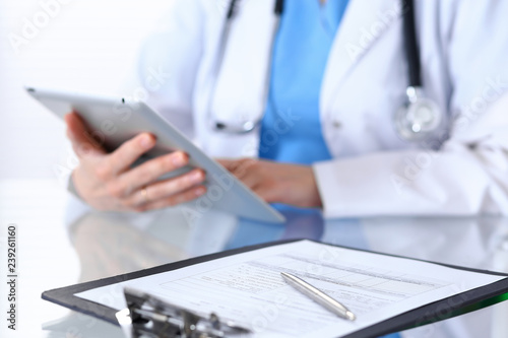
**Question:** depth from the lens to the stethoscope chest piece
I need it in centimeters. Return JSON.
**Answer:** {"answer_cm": 107.8}

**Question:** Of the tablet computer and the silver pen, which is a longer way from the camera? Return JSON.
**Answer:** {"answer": "tablet computer"}

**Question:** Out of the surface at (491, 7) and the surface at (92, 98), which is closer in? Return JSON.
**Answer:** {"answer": "surface at (92, 98)"}

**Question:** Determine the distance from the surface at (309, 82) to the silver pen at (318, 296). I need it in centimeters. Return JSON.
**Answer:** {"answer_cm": 56.6}

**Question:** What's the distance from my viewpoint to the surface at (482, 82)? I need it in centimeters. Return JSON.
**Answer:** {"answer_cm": 105.7}

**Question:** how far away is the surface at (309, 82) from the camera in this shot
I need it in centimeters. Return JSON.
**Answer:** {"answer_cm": 115.3}

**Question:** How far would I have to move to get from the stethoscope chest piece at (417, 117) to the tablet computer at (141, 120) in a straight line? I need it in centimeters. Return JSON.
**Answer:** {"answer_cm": 38.6}

